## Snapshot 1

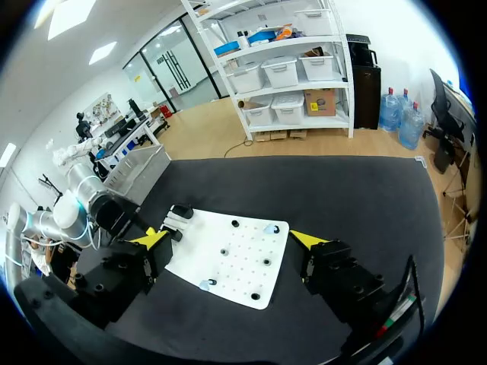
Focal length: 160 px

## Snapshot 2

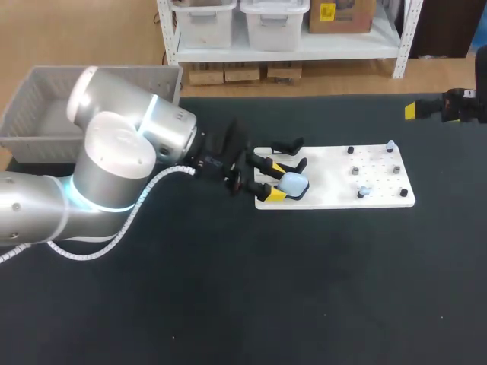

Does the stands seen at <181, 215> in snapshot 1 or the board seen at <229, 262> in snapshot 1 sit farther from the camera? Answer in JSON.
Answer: {"estimate": "stands"}
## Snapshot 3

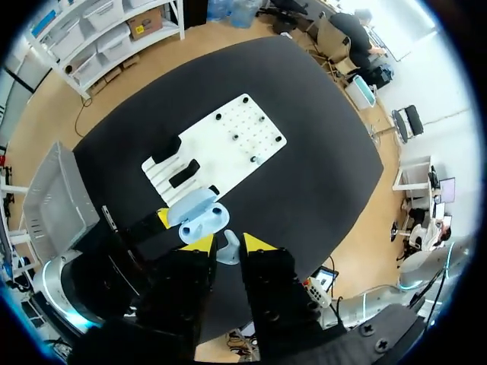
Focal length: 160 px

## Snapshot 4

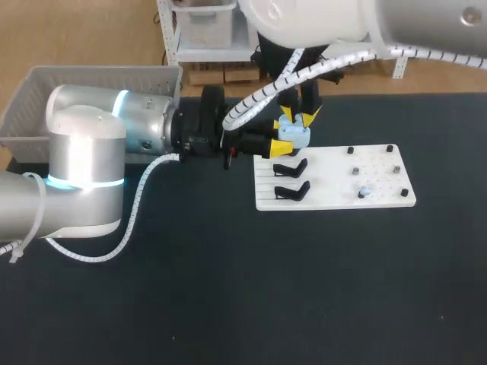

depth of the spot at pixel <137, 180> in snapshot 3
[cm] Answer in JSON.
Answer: {"estimate_cm": 30}
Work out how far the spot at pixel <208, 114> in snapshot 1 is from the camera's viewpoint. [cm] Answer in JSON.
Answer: {"estimate_cm": 299}
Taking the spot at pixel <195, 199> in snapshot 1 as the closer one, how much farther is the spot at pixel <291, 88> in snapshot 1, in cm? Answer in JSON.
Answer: {"estimate_cm": 76}
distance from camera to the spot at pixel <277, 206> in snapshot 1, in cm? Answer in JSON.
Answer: {"estimate_cm": 30}
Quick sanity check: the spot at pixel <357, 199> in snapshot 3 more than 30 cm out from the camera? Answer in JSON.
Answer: {"estimate": true}
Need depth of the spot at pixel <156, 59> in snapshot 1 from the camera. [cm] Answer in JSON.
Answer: {"estimate_cm": 290}
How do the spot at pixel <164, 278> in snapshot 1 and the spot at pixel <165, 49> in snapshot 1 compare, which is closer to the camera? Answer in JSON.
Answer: {"estimate": "spot at pixel <164, 278> in snapshot 1"}
